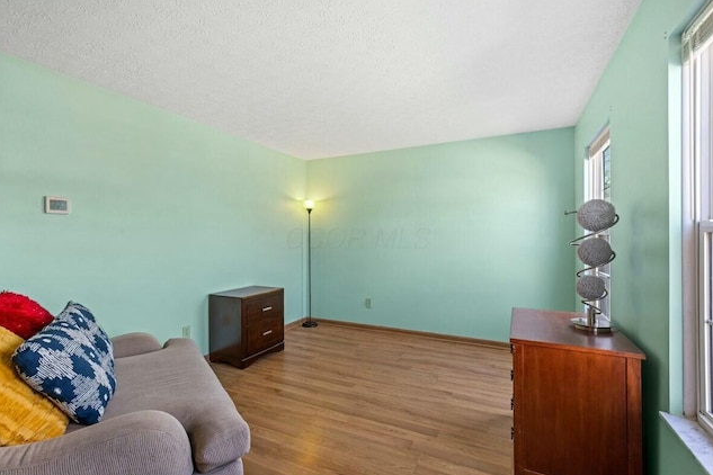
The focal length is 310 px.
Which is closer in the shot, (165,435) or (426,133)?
(165,435)

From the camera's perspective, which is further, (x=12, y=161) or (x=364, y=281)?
(x=364, y=281)

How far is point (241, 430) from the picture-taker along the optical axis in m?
1.20

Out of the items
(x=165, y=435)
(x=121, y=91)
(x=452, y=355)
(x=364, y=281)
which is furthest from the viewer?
(x=364, y=281)

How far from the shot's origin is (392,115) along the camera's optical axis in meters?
2.86

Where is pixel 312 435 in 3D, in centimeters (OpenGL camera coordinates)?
(-27, -123, -191)

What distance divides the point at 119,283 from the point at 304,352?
1.81 metres

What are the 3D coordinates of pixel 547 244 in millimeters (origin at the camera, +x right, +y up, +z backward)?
(2012, -77, -3215)

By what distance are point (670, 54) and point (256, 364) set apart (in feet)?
11.4

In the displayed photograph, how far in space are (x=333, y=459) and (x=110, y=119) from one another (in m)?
2.87

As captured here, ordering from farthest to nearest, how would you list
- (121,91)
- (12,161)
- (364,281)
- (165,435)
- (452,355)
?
(364,281) → (452,355) → (121,91) → (12,161) → (165,435)

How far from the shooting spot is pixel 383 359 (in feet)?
10.2

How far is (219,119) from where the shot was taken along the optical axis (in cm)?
297

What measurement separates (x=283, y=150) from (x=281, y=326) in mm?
2227

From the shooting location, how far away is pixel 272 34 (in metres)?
1.69

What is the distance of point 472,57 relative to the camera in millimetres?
1920

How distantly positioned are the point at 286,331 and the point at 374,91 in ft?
10.1

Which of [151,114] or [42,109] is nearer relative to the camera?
[42,109]

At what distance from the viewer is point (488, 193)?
11.4ft

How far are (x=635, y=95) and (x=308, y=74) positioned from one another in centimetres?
187

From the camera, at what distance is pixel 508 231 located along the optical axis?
3.37m

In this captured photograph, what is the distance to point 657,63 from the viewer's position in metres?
1.28

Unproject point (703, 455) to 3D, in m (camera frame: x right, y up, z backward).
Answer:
(1.06, -0.66, -0.93)
